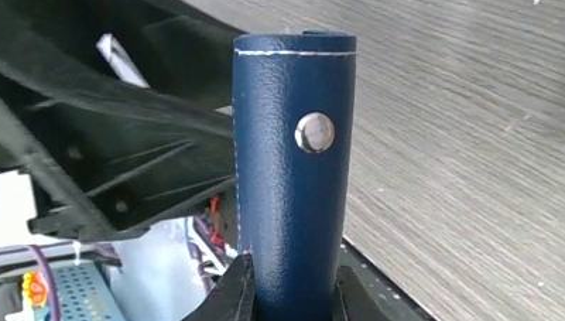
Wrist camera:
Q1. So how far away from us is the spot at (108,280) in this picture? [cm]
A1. approx. 93.9 centimetres

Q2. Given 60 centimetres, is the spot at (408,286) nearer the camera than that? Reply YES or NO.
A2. YES

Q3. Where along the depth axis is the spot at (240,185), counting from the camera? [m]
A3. approx. 0.108 metres

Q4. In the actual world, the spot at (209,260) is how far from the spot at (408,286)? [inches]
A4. approx. 11.0 inches

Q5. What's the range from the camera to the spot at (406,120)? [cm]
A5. approx. 33.7 centimetres

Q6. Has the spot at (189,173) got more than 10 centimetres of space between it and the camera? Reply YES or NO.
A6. YES

